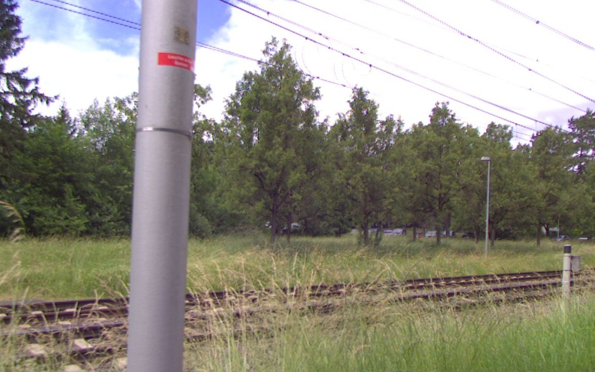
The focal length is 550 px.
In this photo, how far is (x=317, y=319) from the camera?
32.0 ft

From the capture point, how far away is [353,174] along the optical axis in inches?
1209

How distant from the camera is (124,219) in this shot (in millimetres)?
34465

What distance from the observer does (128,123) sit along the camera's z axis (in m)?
38.2

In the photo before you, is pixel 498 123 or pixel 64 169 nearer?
pixel 64 169

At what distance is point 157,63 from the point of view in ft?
7.23

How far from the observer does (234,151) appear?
25312 millimetres

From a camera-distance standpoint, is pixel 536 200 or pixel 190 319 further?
pixel 536 200

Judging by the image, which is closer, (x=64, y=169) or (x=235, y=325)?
(x=235, y=325)

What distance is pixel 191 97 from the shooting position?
2.27 m

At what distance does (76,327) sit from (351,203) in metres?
27.7

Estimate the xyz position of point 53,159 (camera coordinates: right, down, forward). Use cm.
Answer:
(-1311, -138, 2922)

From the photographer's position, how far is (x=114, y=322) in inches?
318

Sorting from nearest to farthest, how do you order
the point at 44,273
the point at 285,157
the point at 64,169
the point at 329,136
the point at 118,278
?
the point at 44,273, the point at 118,278, the point at 285,157, the point at 329,136, the point at 64,169

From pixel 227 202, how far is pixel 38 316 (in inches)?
664

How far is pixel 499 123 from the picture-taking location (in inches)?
1682

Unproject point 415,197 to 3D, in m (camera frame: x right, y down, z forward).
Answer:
(7.69, 0.76, 36.22)

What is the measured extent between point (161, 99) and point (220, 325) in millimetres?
7193

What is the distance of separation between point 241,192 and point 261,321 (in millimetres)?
15789

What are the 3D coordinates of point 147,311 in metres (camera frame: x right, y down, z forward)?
(-2.90, 2.32, 10.33)

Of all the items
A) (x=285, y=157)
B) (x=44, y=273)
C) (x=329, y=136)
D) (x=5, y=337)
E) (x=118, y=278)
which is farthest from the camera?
(x=329, y=136)

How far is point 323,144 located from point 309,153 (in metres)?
0.77

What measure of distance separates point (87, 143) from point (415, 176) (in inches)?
831
